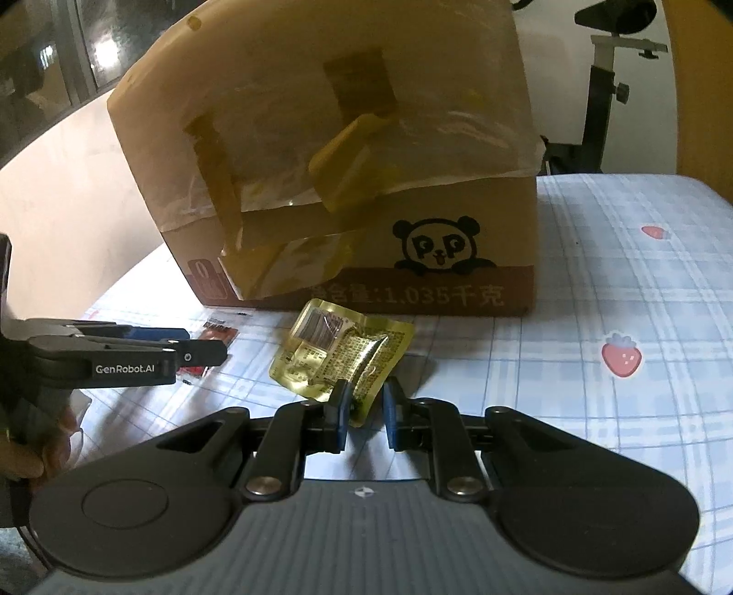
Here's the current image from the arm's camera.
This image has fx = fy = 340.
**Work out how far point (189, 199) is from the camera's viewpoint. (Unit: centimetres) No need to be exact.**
23 centimetres, roughly.

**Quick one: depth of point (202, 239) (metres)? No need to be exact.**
0.25 metres, roughly.

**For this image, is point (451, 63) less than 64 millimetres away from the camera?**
No

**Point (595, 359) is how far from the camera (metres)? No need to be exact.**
0.15 metres or so.

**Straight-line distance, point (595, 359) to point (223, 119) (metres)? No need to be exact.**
It's about 0.25 metres.

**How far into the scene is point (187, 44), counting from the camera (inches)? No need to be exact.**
5 inches.

